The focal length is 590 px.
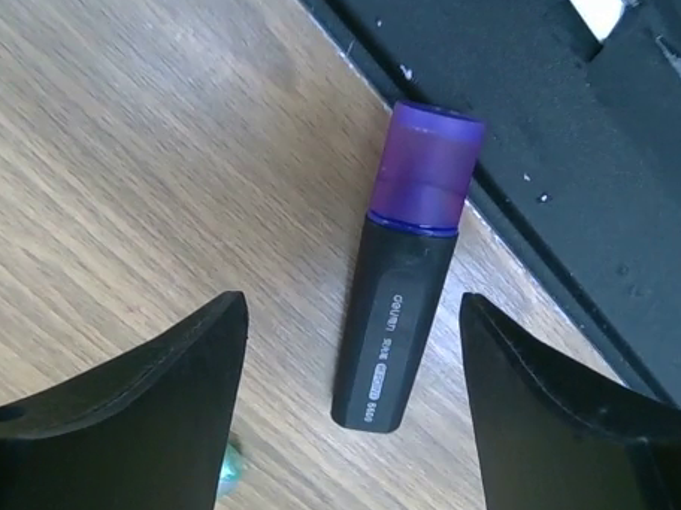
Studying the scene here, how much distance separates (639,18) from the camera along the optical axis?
0.15 m

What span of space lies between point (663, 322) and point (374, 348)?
0.10 metres

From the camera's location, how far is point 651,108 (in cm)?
16.2

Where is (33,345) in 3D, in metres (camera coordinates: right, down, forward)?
(-0.100, 0.029, 0.197)

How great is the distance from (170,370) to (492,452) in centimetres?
5.9

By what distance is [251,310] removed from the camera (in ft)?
0.62

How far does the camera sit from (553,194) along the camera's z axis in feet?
0.57

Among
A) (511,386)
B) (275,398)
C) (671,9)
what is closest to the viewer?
(511,386)

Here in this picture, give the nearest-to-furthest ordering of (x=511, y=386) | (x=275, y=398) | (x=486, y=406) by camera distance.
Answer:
(x=511, y=386) < (x=486, y=406) < (x=275, y=398)

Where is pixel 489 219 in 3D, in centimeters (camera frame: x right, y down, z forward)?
(4.6, -1.1, 17.9)

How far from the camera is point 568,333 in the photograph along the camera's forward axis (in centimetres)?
19.1

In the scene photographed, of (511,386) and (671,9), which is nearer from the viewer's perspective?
(511,386)

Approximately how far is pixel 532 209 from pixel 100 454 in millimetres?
141

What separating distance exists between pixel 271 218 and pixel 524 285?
8.3cm

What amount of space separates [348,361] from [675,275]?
109 mm

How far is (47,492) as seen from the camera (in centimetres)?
6.3

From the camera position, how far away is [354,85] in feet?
0.53

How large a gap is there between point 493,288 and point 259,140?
0.09 m

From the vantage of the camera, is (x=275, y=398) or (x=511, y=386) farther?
(x=275, y=398)

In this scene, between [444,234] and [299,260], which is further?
[299,260]

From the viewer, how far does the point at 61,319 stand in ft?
0.63

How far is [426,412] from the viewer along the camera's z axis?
204 mm

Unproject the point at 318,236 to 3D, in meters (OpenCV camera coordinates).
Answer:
(-0.006, -0.006, 0.180)
